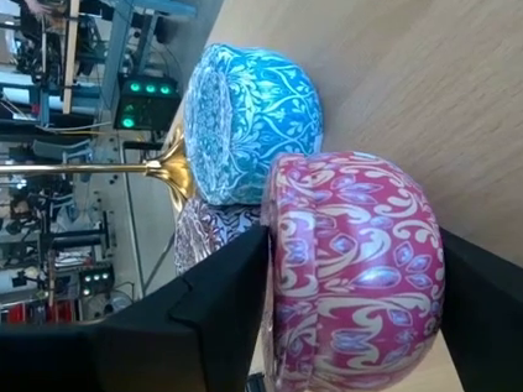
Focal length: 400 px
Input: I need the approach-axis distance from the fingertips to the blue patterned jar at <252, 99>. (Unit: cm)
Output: 3.8
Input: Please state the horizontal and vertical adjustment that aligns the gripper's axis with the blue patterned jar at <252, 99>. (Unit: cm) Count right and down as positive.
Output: (-3.0, -3.2)
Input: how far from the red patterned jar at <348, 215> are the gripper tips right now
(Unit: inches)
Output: 1.0
